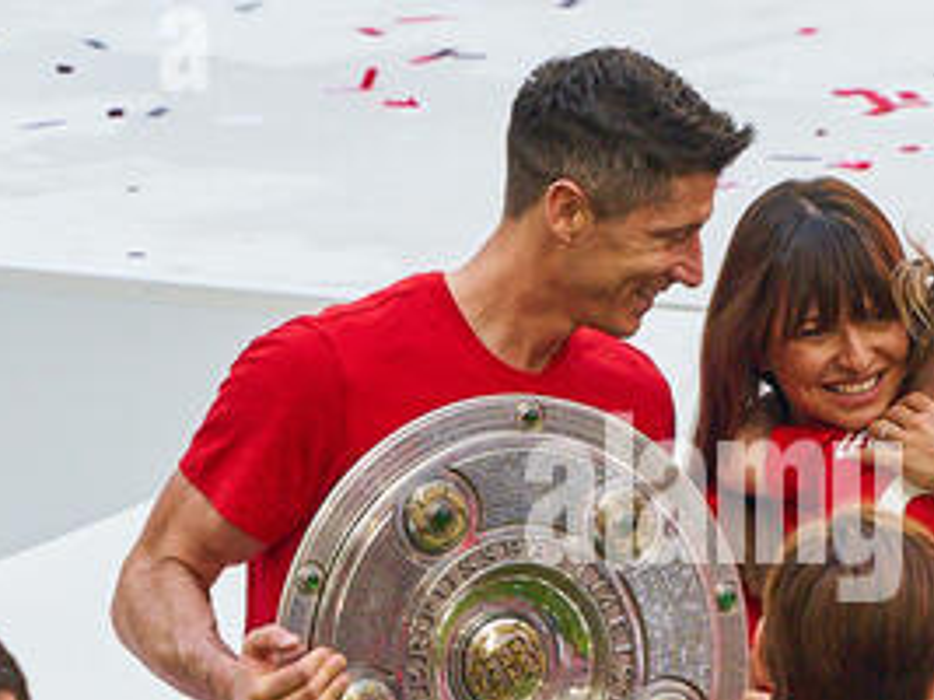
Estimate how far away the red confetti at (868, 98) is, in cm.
1275.0
